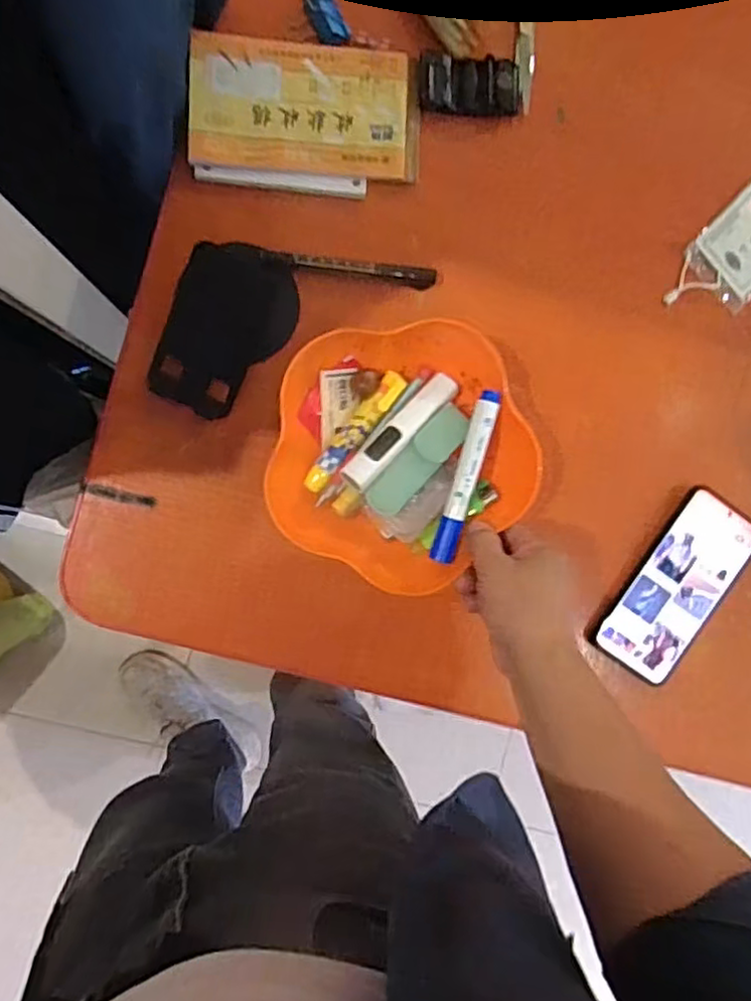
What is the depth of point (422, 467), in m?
0.48
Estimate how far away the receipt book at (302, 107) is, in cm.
51.2
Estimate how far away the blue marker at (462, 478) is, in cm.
48.8
